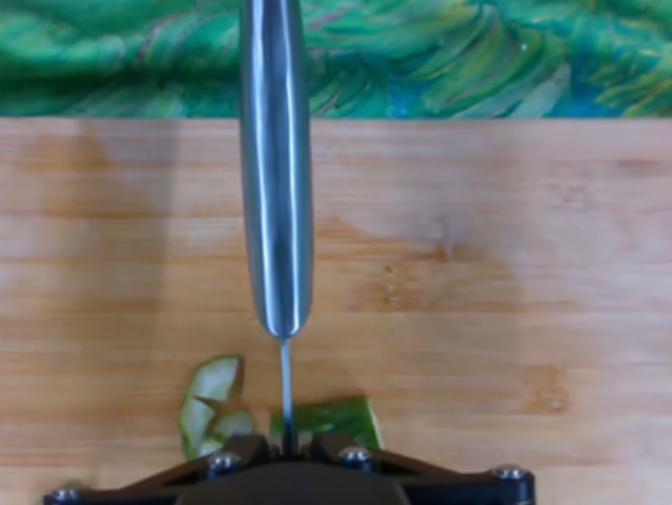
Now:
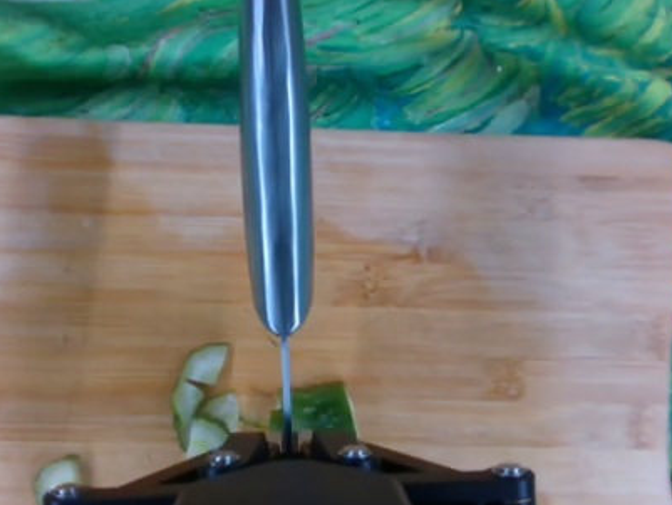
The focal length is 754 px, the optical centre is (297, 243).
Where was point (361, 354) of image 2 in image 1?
[384, 365]
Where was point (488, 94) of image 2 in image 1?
[513, 77]
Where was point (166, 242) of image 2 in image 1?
[169, 246]
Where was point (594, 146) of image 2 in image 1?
[633, 128]
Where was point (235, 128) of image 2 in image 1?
[237, 123]
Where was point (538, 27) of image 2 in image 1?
[565, 0]
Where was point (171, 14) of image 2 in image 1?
[167, 1]
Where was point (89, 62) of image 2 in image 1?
[81, 55]
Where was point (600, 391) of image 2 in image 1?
[653, 399]
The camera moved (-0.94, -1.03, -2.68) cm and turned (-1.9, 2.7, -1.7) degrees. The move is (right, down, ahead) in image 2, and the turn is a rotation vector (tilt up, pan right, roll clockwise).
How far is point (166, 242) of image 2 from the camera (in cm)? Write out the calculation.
Same point in image 1: (169, 246)
Lens distortion: small
Without the rotation = (169, 246) rotated by (1.9, -2.7, 1.7) degrees = (132, 217)
Shift in x = 132 − 166 = -34 px
Pixels from centre = 132 − 297 = -165 px
Depth = (focal length × move right − pixels from centre × move ahead) ÷ shift = (754 × (-0.94) − (-165) × (-2.68)) ÷ (-34) = (-708.76 − 442.2) ÷ (-34) = -1150.96 ÷ (-34) = 33.9 cm
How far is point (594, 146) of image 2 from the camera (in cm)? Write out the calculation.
Same point in image 1: (633, 128)
Lens distortion: small
Without the rotation = (633, 128) rotated by (1.9, -2.7, 1.7) degrees = (596, 114)
Shift in y = 114 − 146 = -32 px
Pixels from centre = 114 − 243 = -129 px
Depth = (focal length × move down − pixels from centre × move ahead) ÷ shift = (754 × (-1.03) − (-129) × (-2.68)) ÷ (-32) = (-776.62 − 345.72) ÷ (-32) = -1122.34 ÷ (-32) = 35.1 cm
